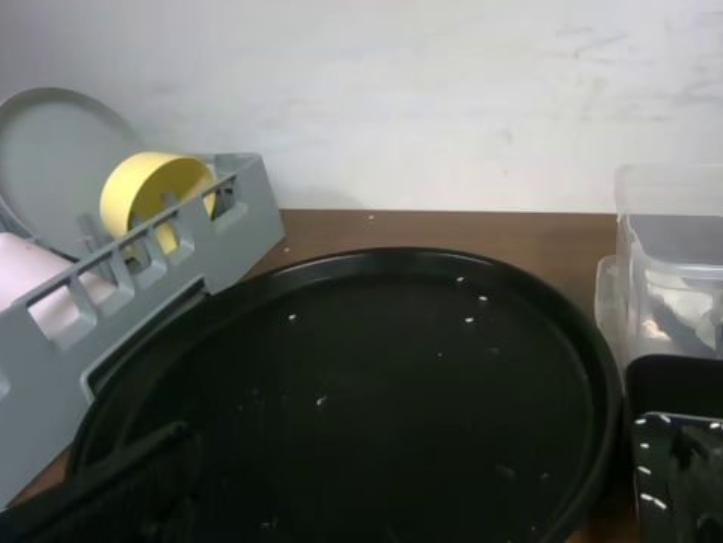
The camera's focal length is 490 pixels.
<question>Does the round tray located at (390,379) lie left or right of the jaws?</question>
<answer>left</answer>
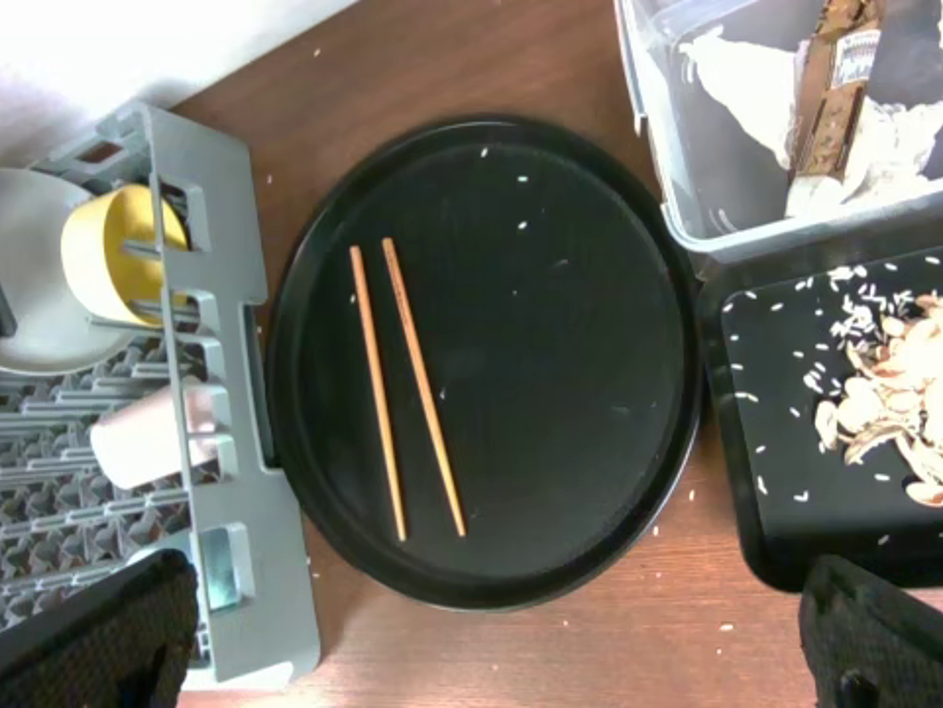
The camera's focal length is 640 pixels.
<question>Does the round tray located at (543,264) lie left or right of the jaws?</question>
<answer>right</answer>
